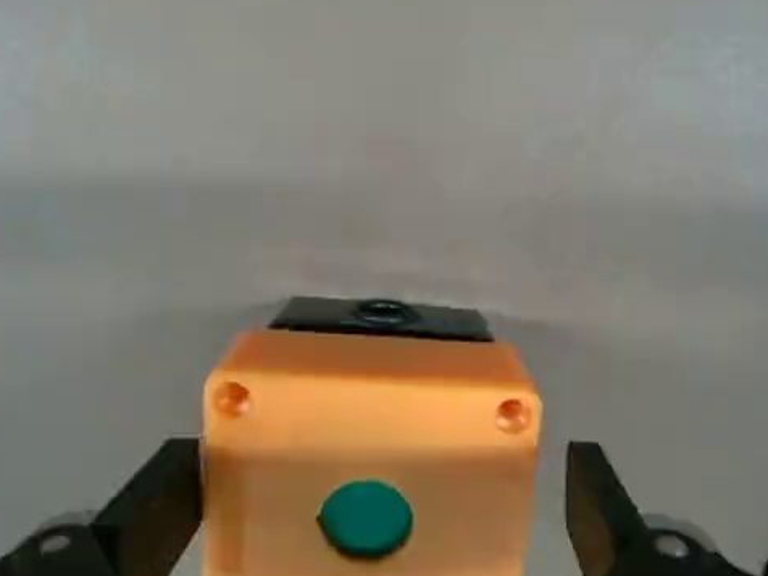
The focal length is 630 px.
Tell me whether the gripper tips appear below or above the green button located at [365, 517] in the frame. above
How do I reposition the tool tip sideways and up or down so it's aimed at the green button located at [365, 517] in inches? left: 0.1; down: 0.2
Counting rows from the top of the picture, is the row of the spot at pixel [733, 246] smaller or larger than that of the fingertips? smaller
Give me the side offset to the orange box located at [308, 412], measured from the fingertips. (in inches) left: 0.6
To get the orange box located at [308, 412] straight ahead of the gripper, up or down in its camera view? up
